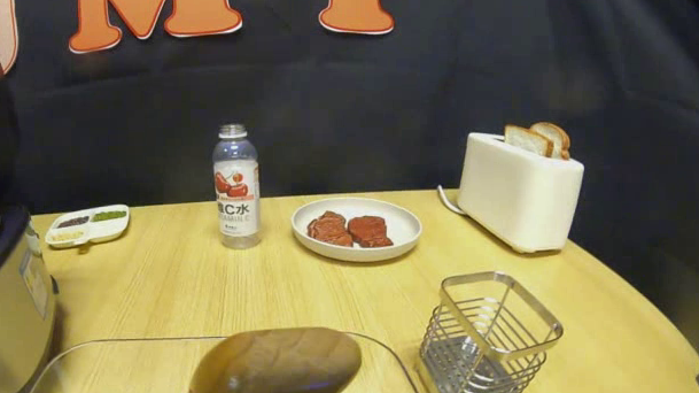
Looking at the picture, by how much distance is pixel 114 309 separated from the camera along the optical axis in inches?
13.16

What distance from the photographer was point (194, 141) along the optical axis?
68.6cm

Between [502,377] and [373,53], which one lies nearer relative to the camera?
[502,377]

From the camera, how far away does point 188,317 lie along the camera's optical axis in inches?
13.44

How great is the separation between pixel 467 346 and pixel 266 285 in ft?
0.87

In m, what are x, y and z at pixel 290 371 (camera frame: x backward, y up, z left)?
(-0.062, -0.037, 0.009)

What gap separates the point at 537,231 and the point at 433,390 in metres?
0.34

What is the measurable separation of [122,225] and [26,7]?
61.6 centimetres

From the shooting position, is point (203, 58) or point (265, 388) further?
point (203, 58)

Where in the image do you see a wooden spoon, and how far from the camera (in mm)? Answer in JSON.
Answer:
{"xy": [270, 387], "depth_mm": 60}

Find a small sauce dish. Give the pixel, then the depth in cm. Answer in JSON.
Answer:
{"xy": [86, 225], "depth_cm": 53.2}

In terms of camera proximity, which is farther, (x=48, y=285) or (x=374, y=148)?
(x=374, y=148)

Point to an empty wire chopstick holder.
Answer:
(488, 344)

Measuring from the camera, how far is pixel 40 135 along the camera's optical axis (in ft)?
1.92

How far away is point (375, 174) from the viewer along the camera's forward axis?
802 mm

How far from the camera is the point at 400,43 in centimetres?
71.8

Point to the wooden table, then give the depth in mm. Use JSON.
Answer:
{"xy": [172, 286], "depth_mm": 397}

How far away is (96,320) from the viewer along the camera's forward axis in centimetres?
31.0

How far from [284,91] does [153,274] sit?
0.47 meters

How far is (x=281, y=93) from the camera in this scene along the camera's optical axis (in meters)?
0.70

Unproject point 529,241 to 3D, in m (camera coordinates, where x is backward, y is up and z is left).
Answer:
(-0.499, -0.063, -0.276)

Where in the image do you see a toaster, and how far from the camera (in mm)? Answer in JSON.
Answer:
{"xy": [519, 189], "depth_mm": 509}

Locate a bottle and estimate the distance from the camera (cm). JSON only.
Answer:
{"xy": [235, 189], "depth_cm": 47.3}
